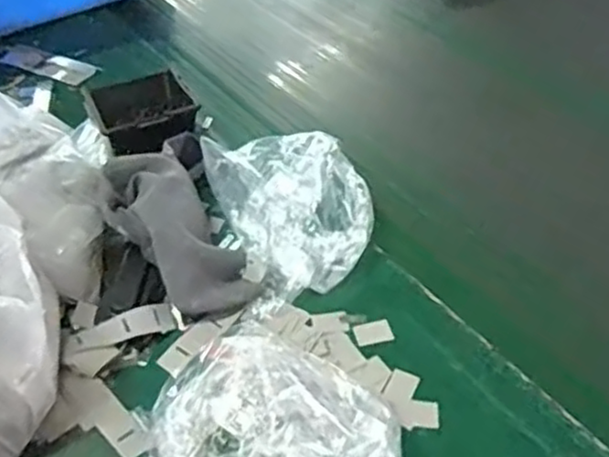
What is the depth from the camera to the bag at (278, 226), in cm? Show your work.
Edge pixels: (214, 196), (372, 198)
Real size parallel to the image plane ≈ 16.1 cm
Size in pixels = √((372 - 214)² + (198 - 196)²) = 158 px
Focal length ≈ 710 px
Depth = focal length · real size / size in pixels = 710 · 16.1 / 158 = 72.3 cm
